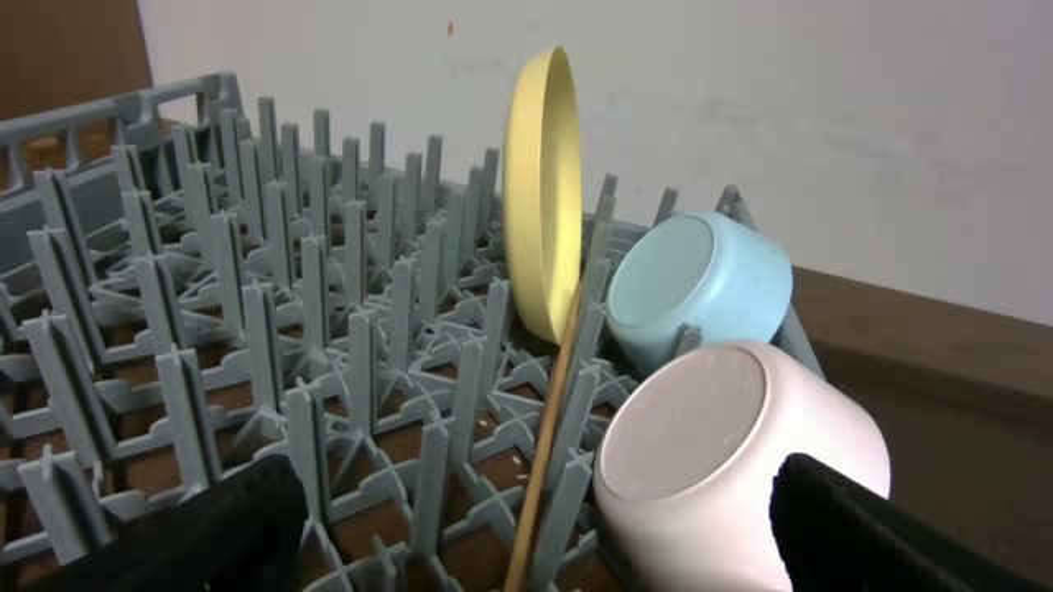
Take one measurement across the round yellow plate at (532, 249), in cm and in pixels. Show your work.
Real size: about 15.4 cm
Edges: (542, 55), (542, 337)
Size in the image = 337 - 55 = 282 px
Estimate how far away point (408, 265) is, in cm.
28.3
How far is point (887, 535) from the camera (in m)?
0.066
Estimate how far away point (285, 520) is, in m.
0.090
